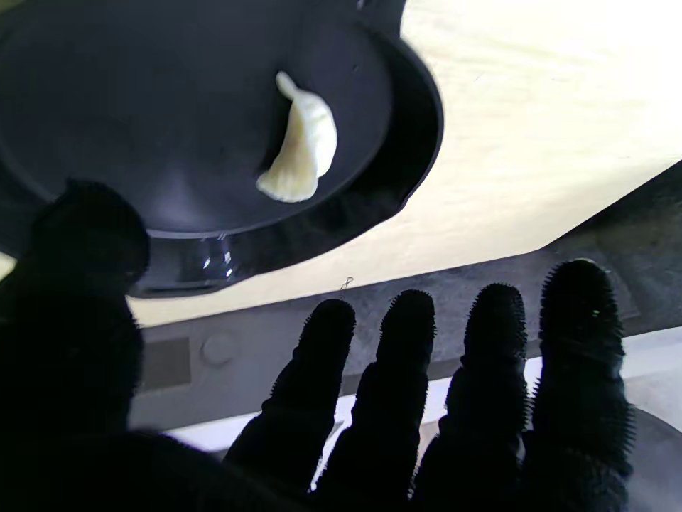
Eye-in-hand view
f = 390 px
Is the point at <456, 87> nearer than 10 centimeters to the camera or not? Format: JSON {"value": false}
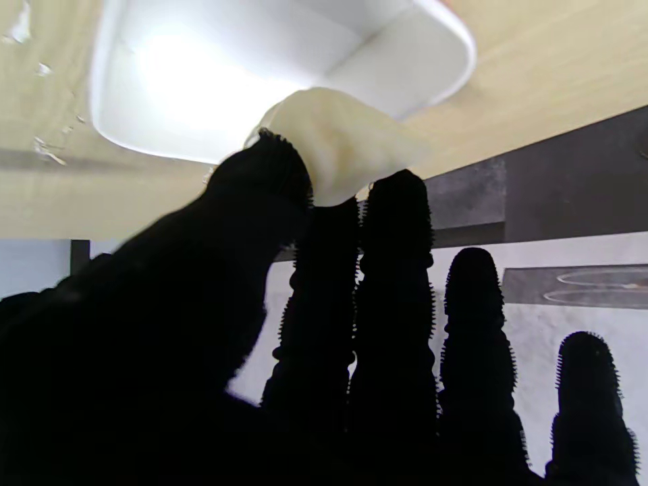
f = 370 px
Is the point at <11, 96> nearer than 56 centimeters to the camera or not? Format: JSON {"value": true}
